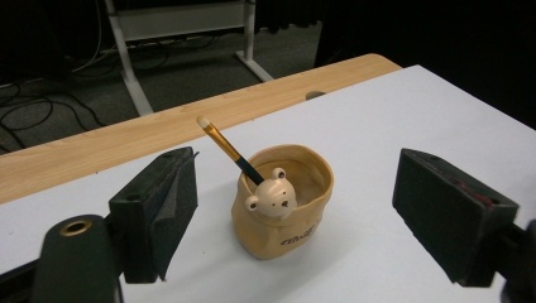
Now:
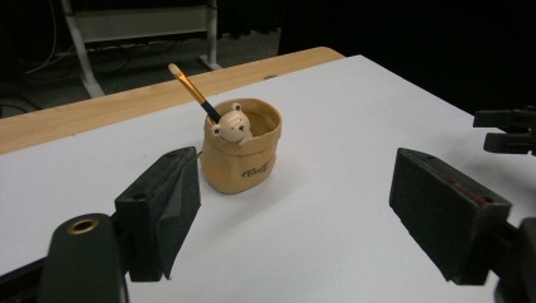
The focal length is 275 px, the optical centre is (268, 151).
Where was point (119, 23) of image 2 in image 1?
[158, 21]
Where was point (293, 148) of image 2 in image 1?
[342, 193]
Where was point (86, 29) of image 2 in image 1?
[128, 28]
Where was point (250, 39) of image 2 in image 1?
[289, 34]
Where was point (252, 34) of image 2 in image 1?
[290, 28]
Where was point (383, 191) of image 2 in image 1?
hidden
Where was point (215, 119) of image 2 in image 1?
[252, 178]
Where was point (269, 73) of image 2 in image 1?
[314, 88]
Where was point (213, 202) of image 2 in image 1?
[245, 269]
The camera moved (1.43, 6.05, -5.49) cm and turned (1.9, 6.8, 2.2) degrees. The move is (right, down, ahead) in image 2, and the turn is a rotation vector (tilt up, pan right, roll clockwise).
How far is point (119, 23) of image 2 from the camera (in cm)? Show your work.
In image 1: (158, 21)
Lens distortion: small
Corrected for the turn = (158, 21) rotated by (-1.9, -6.8, -2.2) degrees = (115, 30)
Shift in y = 30 - 23 = 7 px, too small to triangulate
Estimated depth ≈ 141.0 cm
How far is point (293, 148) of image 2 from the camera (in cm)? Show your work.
In image 1: (342, 193)
Lens distortion: small
Corrected for the turn = (342, 193) rotated by (-1.9, -6.8, -2.2) degrees = (310, 199)
Shift in y = 199 - 148 = 51 px
Pixels from centre = 199 - 151 = 48 px
Depth = (focal length × move down - pixels from centre × move ahead) / shift = (275 × 6.05 - 48 × (-5.49)) / 51 = (1663.75 - (-263.52)) / 51 = 1927.27 / 51 = 37.8 cm
